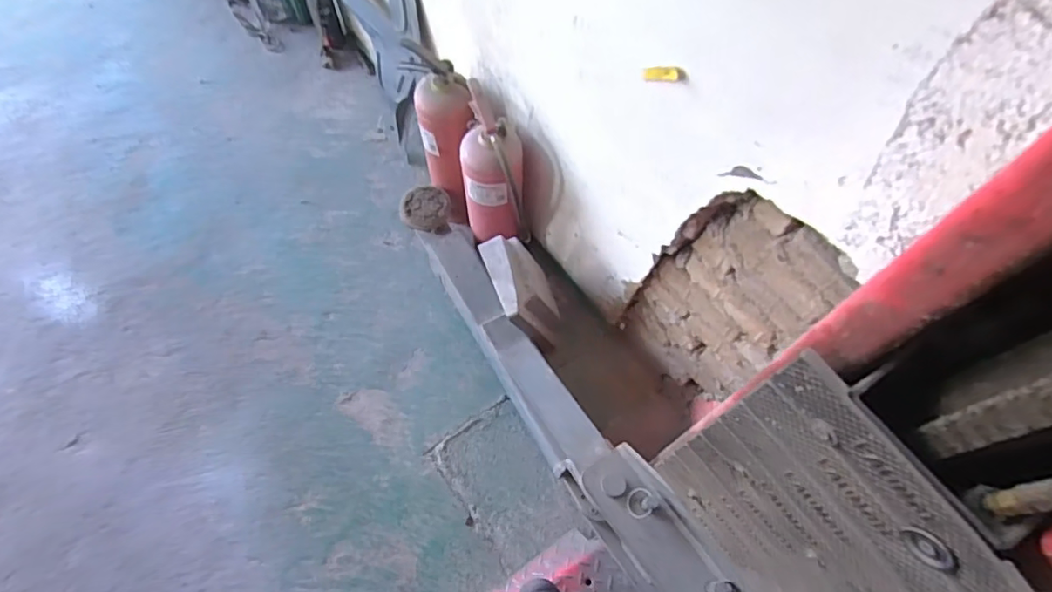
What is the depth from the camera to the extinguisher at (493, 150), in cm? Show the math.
Opposite edges: (474, 79), (481, 243)
Real size across the view ~ 35.9 cm
Size in the image = sqrt((481 - 474)**2 + (243 - 79)**2) = 164 px
Focal length ~ 560 px
Distance = focal length * real size / size in the image = 560 * 35.9 / 164 = 122.6 cm
